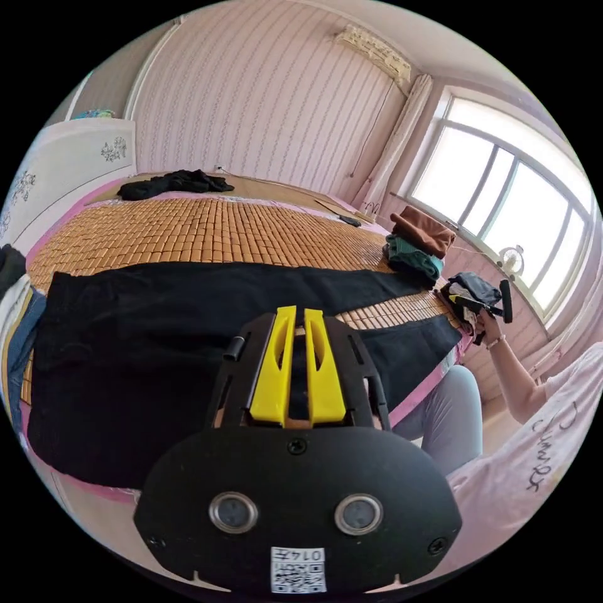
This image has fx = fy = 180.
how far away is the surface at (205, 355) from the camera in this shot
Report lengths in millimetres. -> Estimated at 261 millimetres.
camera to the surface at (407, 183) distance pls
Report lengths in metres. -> 2.022 metres, roughly.
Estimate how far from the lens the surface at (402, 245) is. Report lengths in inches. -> Estimated at 32.6 inches.
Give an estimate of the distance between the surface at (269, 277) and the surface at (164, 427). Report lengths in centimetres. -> That's roughly 40.7 centimetres.
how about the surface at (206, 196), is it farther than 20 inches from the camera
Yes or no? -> Yes
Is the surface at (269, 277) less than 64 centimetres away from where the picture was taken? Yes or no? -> Yes
